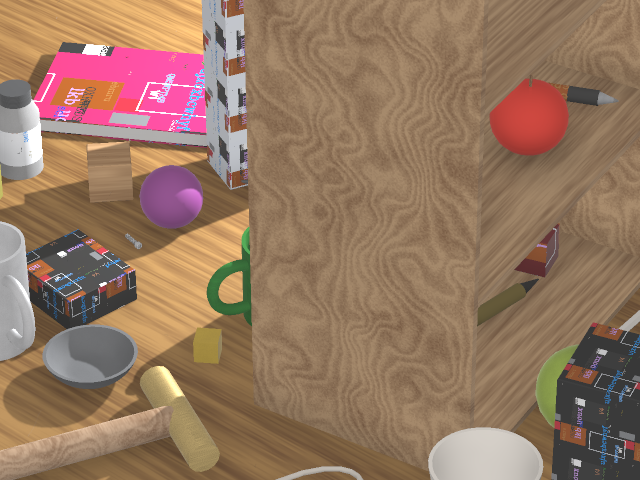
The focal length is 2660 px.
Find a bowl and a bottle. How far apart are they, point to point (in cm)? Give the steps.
Bowl: pixel (90, 356), depth ≈ 222.7 cm
Bottle: pixel (19, 132), depth ≈ 242.2 cm
Difference across the image ≈ 21.2 cm
Depth difference = 242.2 - 222.7 = 19.5 cm
Distance = √(difference across the image² + depth difference²) = √(21.2² + 19.5²) = 28.8 cm
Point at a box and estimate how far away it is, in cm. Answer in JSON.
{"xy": [78, 280], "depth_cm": 226.7}
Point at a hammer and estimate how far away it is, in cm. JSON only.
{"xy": [122, 434], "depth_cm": 211.6}
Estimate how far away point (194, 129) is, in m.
2.493
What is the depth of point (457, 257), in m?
1.976
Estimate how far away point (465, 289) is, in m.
1.988
